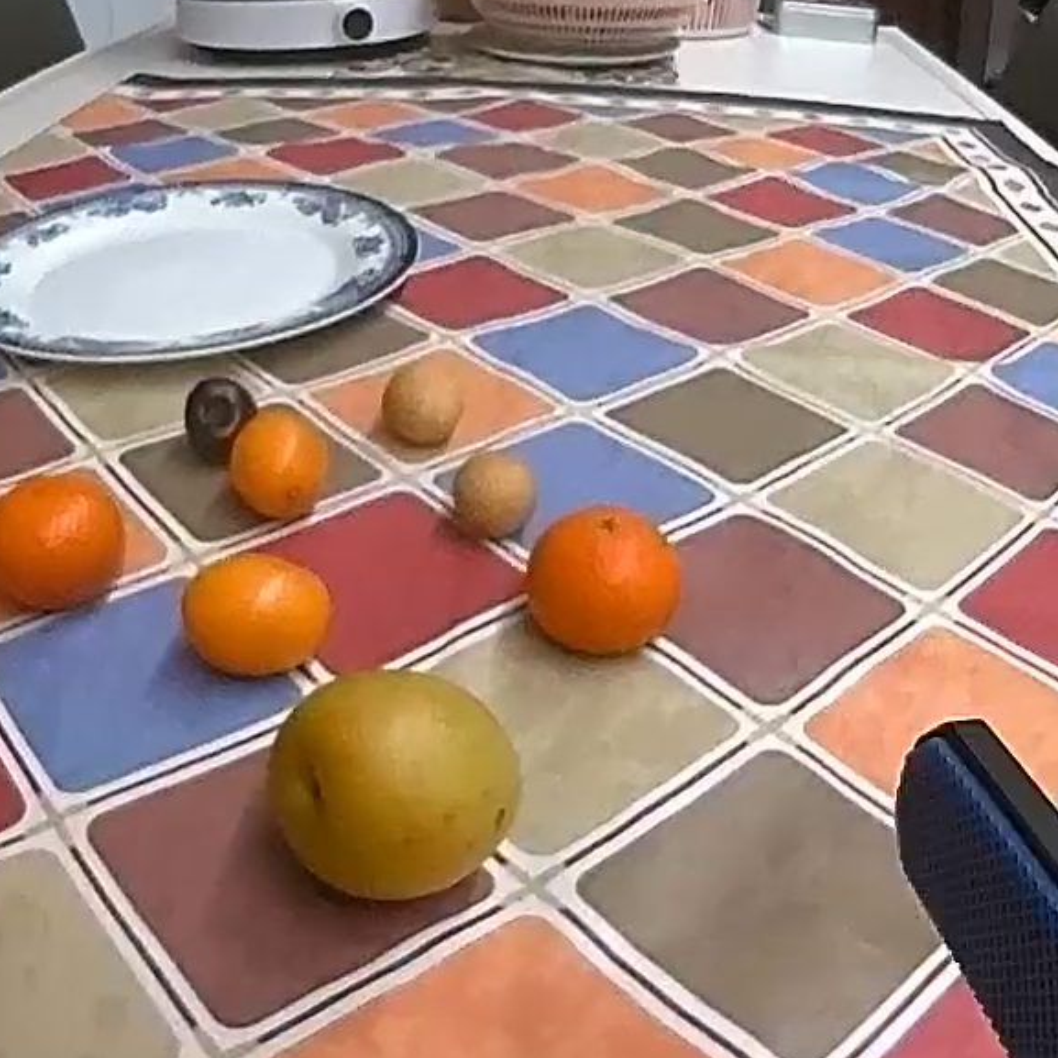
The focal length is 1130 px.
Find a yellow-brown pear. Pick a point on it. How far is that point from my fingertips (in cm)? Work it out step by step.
Where the fingertips would meet: pixel (443, 704), depth ≈ 12.9 cm
Yellow-brown pear: pixel (395, 785), depth ≈ 19.8 cm
Forward = object depth - fingertip depth = 19.8 - 12.9 = 6.9 cm
Right of the fingertips ≈ -0.8 cm
Down from the fingertips ≈ 3.5 cm
Straight-line distance = sqrt(forward^2 + right^2 + down^2) = sqrt(6.9^2 + (-0.8)^2 + 3.5^2) = 7.8 cm
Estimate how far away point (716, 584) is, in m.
0.311
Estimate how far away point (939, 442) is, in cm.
37.7
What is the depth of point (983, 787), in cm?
9.1
